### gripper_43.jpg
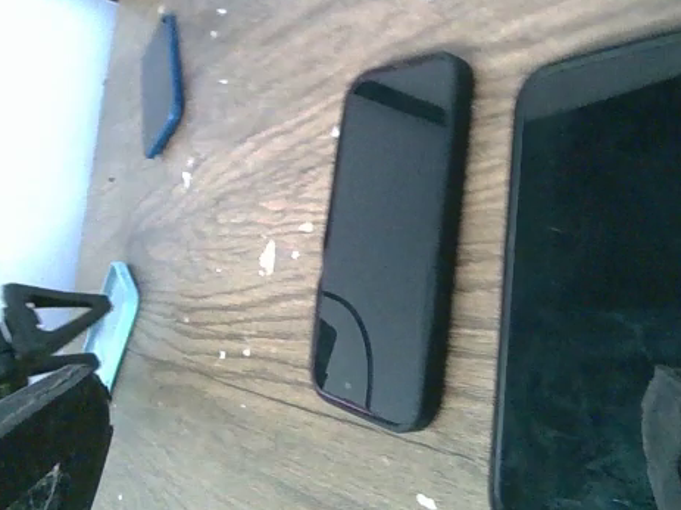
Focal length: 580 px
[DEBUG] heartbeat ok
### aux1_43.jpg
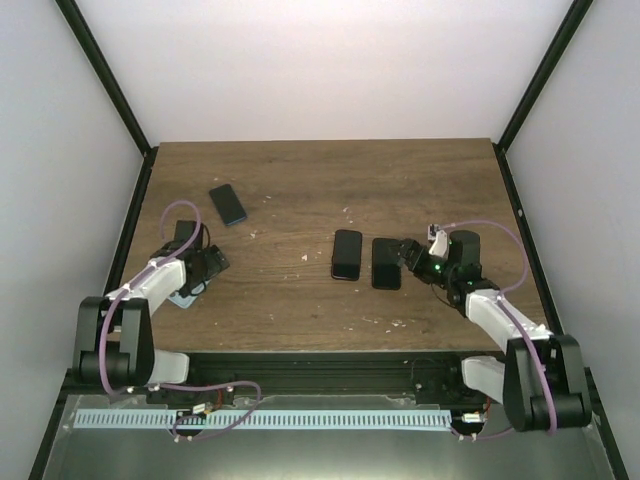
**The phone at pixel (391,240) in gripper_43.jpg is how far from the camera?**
23.5 centimetres.

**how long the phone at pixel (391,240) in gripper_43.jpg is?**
15.0 centimetres.

